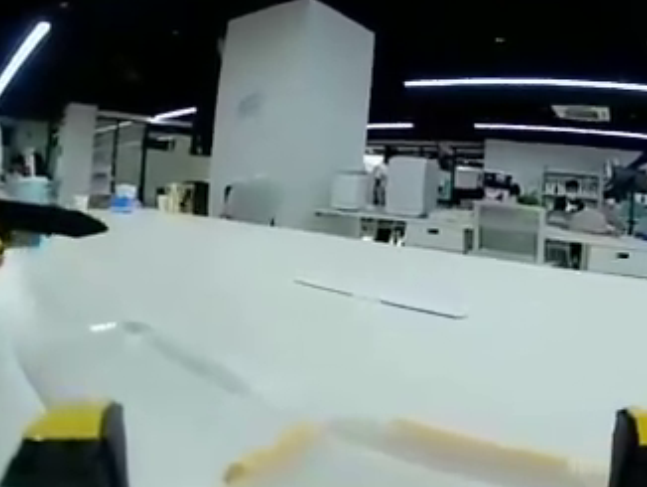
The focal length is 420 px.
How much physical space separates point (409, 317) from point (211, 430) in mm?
337

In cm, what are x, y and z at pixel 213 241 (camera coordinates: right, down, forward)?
(-29.3, -0.4, 108.7)

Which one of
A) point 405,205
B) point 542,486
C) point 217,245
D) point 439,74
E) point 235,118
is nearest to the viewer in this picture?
point 542,486

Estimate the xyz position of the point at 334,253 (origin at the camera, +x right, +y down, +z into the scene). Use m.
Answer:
(0.027, 0.024, 1.031)

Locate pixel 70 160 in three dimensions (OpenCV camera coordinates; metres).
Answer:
(-3.408, -1.073, 4.777)

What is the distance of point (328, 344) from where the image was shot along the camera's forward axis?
42.3 cm

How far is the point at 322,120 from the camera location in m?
3.462

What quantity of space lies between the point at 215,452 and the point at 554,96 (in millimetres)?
5473

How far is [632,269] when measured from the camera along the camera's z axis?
1794mm

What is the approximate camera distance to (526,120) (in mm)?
4815

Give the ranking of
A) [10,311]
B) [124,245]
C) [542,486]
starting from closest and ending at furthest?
[542,486] < [10,311] < [124,245]

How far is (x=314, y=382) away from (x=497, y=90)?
198.96 inches

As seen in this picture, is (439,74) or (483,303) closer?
(483,303)

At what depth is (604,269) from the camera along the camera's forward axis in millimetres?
1897

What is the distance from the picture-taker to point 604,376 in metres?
0.324

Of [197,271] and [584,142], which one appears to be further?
[584,142]

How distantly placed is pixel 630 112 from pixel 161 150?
6037 mm

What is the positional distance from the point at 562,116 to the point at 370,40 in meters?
2.751

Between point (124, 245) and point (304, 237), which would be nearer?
point (124, 245)

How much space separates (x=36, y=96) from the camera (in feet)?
15.000

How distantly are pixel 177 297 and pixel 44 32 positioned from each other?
503.0 centimetres

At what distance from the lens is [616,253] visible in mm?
1858

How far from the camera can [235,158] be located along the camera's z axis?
142.08 inches
